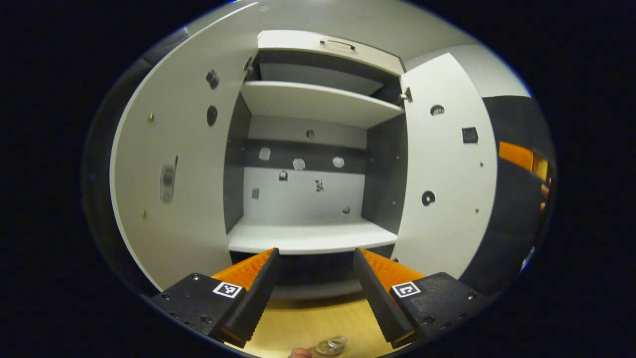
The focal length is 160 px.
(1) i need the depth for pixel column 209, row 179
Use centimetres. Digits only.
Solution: 22.0
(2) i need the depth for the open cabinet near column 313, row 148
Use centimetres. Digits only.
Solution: 58.3
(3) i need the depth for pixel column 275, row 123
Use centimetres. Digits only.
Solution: 54.5
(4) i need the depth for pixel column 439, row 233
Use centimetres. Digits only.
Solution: 25.1
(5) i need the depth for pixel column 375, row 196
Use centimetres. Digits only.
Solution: 54.8
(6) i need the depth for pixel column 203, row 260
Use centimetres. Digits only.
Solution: 16.9
